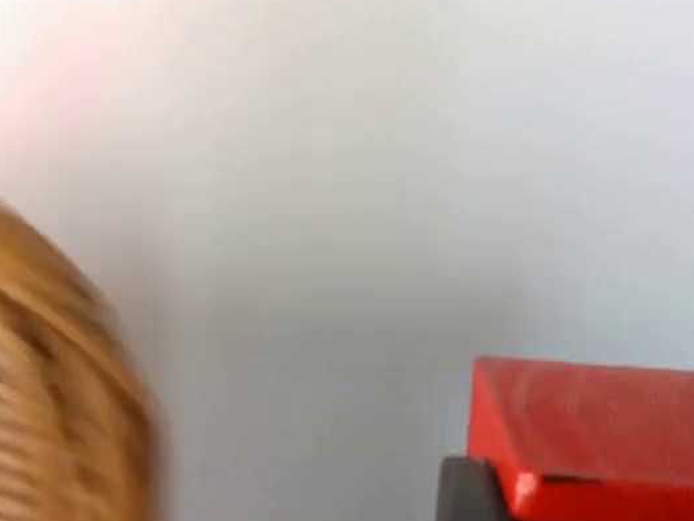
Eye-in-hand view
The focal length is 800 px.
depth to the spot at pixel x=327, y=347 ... 26.2cm
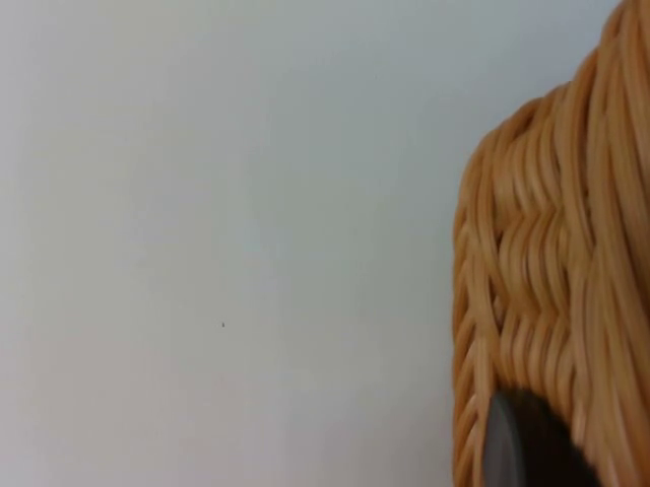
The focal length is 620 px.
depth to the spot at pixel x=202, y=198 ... 20.9cm
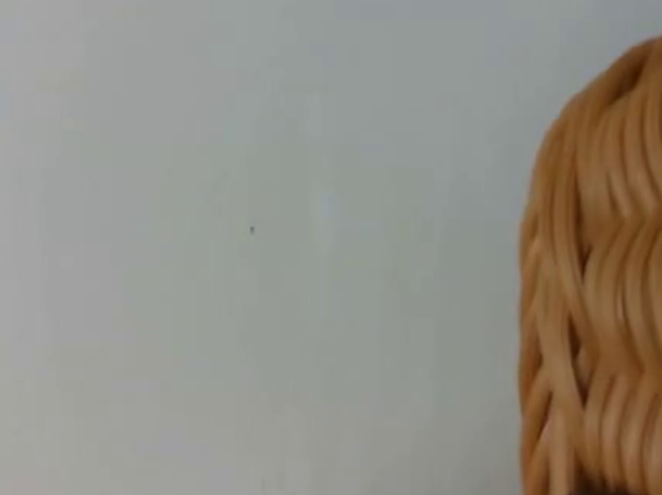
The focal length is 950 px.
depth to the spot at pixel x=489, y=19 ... 20.2cm
